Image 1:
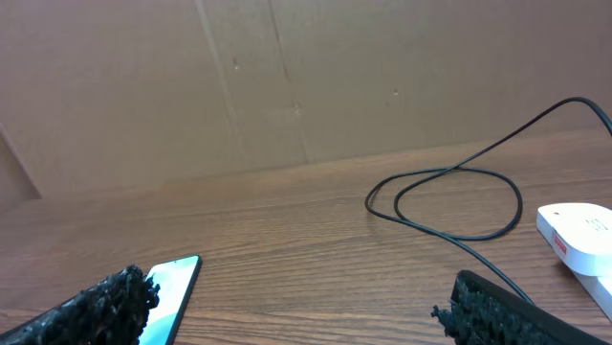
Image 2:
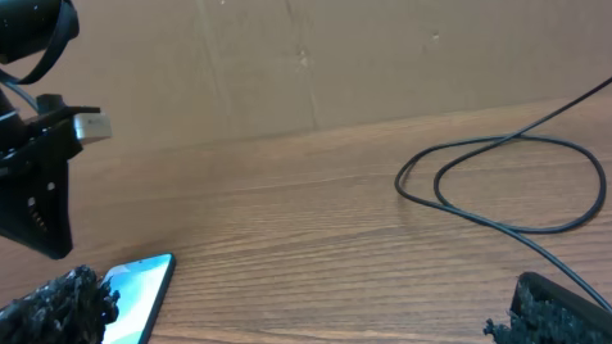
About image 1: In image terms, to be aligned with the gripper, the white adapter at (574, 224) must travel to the left.
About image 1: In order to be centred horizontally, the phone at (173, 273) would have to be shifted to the right.
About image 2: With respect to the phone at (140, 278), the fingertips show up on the right side of the frame.
